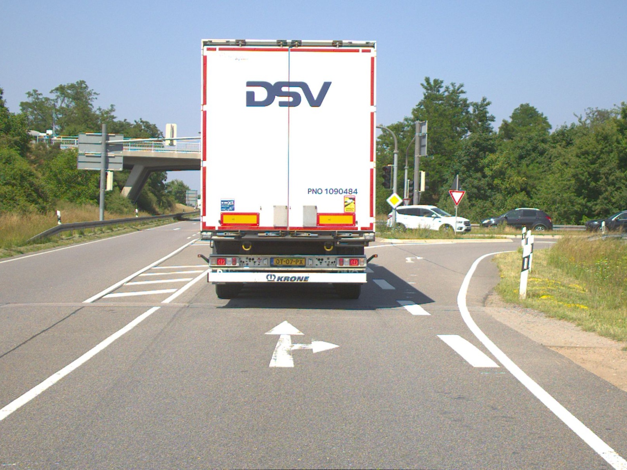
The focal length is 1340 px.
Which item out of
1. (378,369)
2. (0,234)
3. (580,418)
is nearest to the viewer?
(580,418)

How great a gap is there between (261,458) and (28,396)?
3.17m

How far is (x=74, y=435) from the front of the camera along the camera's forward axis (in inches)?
359

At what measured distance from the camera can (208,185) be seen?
19.3 metres

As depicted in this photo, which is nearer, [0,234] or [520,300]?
[520,300]

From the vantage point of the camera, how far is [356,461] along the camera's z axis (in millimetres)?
8083

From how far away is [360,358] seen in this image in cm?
1355

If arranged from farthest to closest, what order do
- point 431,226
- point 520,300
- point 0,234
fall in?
point 431,226 → point 0,234 → point 520,300

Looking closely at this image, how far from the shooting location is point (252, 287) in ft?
77.3

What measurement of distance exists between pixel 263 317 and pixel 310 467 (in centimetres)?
1064

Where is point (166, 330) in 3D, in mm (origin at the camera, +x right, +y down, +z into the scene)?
(-1793, 1160, 16397)

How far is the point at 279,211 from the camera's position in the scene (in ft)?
64.9

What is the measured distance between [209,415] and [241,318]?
9.02 metres

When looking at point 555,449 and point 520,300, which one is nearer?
point 555,449

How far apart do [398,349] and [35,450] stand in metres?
6.51

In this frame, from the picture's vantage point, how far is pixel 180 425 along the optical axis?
9425mm

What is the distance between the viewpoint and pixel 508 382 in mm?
11769

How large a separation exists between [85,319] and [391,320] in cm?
427

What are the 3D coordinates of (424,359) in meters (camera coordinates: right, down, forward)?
(1.12, 1.25, 13.56)

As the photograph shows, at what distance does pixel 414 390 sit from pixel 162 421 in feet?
7.92

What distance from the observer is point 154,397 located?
1076 cm

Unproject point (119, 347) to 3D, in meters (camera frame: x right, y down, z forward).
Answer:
(-2.09, 1.21, 14.44)

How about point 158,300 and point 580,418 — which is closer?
point 580,418
